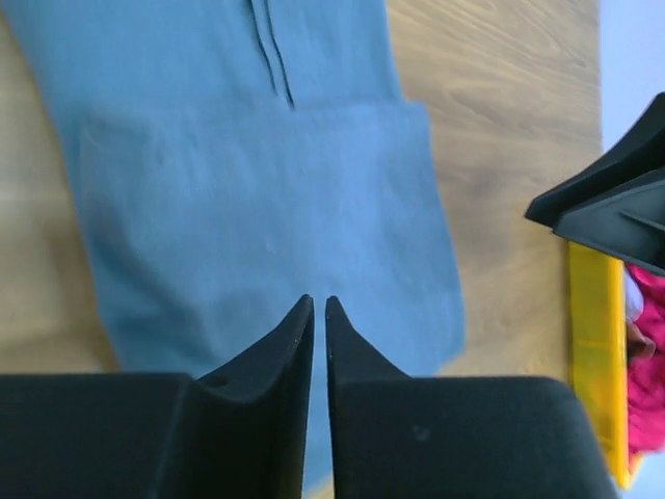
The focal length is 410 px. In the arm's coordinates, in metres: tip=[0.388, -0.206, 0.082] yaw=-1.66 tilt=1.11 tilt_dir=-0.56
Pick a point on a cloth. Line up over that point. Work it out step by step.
Cloth: at (245, 148)
Spot straight below the gripper: (221, 291)
Gap right in the picture ≈ 0.013 m
Gap up in the picture ≈ 0.076 m
Picture right, in the arm's axes = (cos(yaw), sin(yaw)) = (cos(-1.66), sin(-1.66)) = (-0.089, -0.996)
Picture up, in the arm's axes = (-sin(yaw), cos(yaw)) = (0.996, -0.089)
Move = gap right × picture right + gap up × picture up = 0.013 × (-0.089, -0.996) + 0.076 × (0.996, -0.089) = (0.075, -0.020) m
Target = tip + move = (0.388, -0.206) + (0.075, -0.020) = (0.463, -0.226) m
Length of the move = √(0.075² + (-0.020)²) = 0.078 m
Lined up before moving (within 0.02 m)? 0.078 ≥ 0.02, so no
